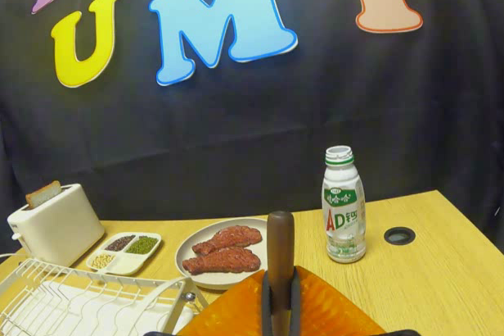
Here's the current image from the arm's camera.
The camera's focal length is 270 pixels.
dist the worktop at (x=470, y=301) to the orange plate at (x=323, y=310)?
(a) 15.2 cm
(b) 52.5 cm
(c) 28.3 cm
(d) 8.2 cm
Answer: c
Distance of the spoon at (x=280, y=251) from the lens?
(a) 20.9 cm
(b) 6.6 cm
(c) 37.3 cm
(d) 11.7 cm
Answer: d
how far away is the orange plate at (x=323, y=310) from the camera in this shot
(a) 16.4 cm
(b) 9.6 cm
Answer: b
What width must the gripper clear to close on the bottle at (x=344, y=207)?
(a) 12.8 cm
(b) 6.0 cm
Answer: b
